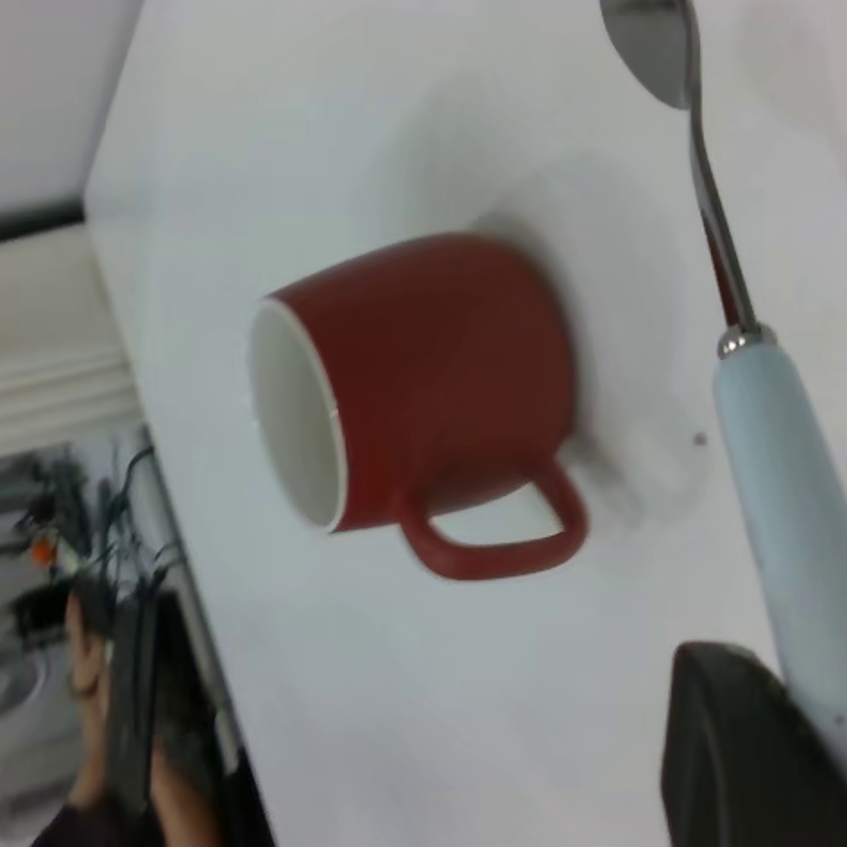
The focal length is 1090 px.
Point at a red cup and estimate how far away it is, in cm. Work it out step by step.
Position in the image: (412, 367)
Edges: (392, 248), (444, 575)
Size in the image = sqrt((444 - 392)^2 + (575 - 248)^2) = 331 px
True size: about 10.7 cm
Depth = focal length * true size / size in the image = 1090 * 10.7 / 331 = 35.2 cm
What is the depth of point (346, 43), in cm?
43.7
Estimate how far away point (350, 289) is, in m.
0.34
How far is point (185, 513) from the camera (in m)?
0.90
